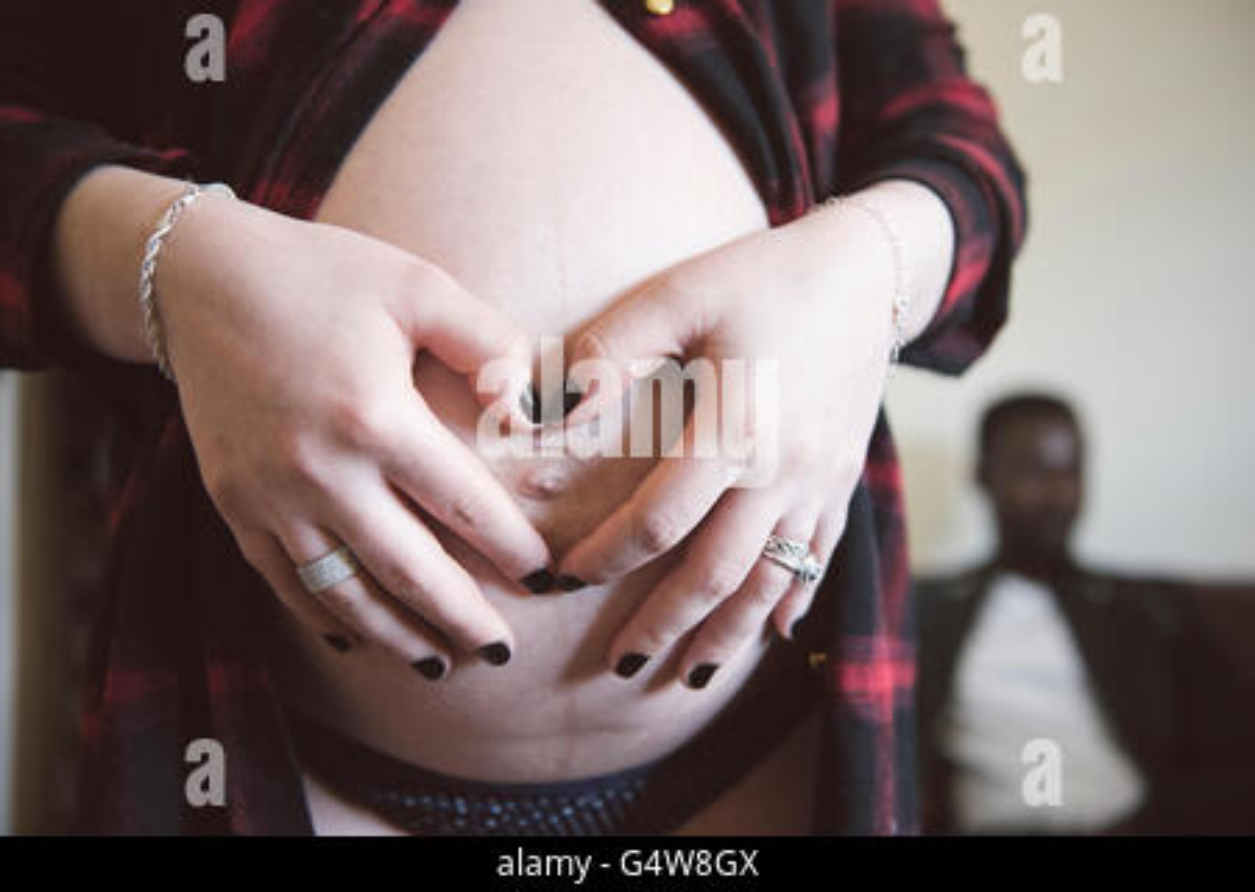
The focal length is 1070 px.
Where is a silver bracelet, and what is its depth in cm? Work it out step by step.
Position in the image: (151, 266)
Edge pixels: (157, 366), (188, 185)
Size in pixels = √((188 − 157)² + (366 − 185)²) = 184 px
Real size ≈ 5.8 cm
Distance from the camera = focal length × real size ÷ size in pixels = 1070 × 5.8 ÷ 184 = 33.7 cm
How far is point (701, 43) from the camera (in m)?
0.40
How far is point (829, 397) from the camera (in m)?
0.35
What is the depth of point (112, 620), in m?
0.40
